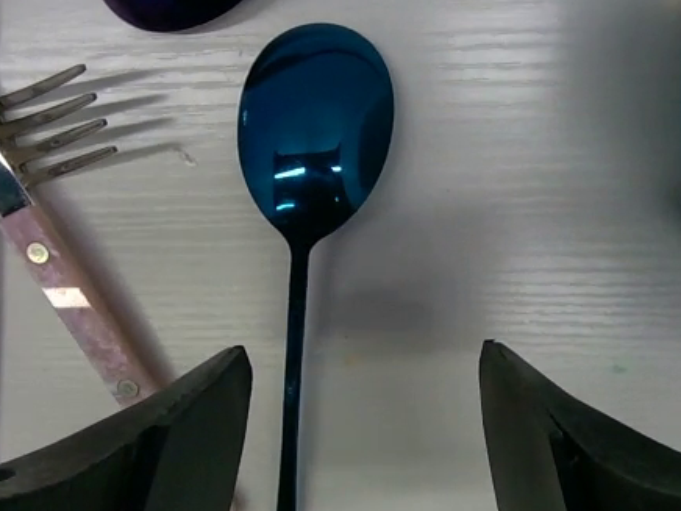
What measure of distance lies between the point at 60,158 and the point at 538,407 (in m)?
0.143

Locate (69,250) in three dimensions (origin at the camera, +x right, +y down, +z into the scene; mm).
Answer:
(-76, -1, 179)

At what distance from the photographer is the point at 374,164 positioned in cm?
15.9

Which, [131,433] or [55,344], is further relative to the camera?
[55,344]

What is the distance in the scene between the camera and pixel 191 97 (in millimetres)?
169

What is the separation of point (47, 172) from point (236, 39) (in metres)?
0.063

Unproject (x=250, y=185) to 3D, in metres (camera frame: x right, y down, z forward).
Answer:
(-0.023, -0.018, 0.162)

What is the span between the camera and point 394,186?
0.563 feet

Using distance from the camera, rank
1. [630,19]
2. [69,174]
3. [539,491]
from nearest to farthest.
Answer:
[539,491] → [630,19] → [69,174]

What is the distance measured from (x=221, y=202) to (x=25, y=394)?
8.9 centimetres

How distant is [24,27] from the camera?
0.552 feet

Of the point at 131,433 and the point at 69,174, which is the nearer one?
the point at 131,433

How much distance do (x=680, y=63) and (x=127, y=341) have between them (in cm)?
17.4

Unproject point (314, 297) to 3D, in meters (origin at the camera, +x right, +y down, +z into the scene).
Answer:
(-0.007, 0.012, 0.181)

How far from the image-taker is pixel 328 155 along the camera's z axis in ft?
0.518

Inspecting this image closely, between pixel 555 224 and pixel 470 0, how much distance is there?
64 millimetres

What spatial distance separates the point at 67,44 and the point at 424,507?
0.172m

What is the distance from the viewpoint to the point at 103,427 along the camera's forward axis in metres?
0.098

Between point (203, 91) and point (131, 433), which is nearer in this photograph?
point (131, 433)

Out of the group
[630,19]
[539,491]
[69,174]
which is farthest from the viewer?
[69,174]

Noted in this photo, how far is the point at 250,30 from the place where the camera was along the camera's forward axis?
0.164m

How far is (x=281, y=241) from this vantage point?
17.8cm

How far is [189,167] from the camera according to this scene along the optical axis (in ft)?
0.572
